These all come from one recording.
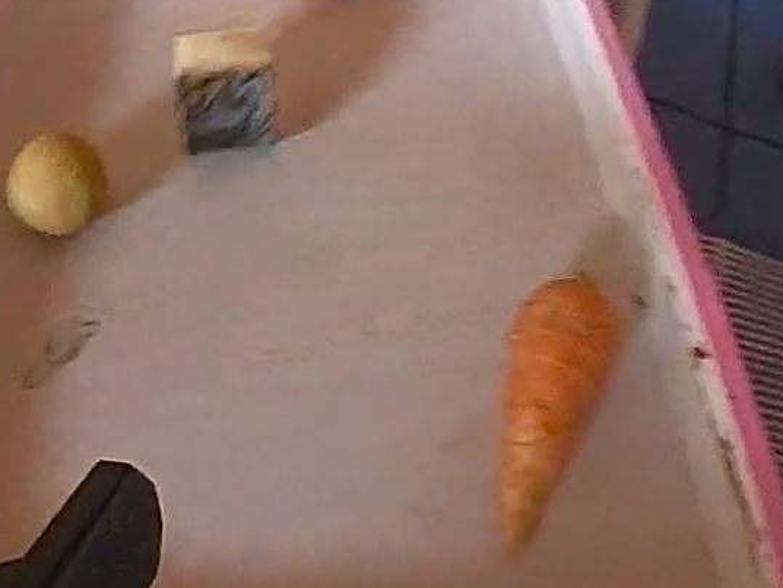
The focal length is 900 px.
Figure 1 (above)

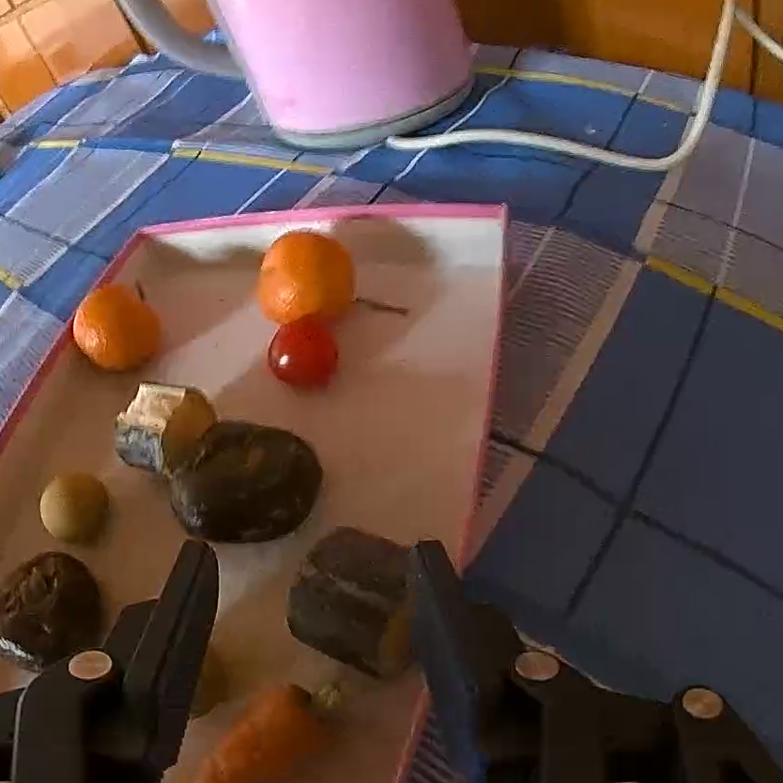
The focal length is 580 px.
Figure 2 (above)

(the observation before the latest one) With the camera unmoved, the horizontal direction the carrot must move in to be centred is left.
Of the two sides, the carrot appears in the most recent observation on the left.
